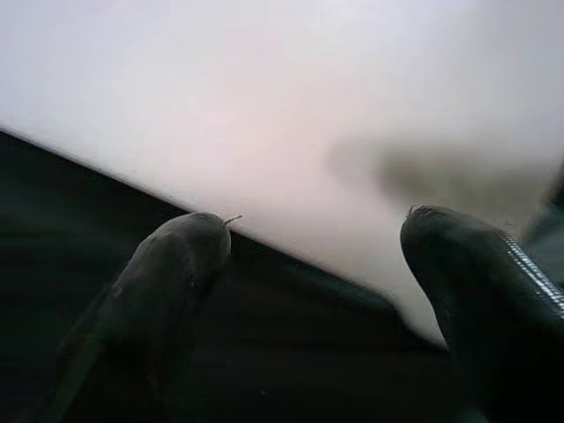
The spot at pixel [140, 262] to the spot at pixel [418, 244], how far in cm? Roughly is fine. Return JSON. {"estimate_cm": 6}
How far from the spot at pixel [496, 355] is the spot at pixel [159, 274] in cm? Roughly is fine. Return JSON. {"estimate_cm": 6}
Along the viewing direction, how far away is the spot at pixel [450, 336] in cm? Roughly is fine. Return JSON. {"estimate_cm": 8}
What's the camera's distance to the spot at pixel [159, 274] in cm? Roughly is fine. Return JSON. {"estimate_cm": 7}
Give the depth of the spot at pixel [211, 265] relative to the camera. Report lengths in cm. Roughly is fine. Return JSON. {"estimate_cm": 9}
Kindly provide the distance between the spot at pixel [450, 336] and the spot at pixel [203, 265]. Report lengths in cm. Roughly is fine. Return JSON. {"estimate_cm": 6}
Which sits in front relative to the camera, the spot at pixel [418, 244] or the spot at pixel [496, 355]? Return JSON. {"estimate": "spot at pixel [496, 355]"}
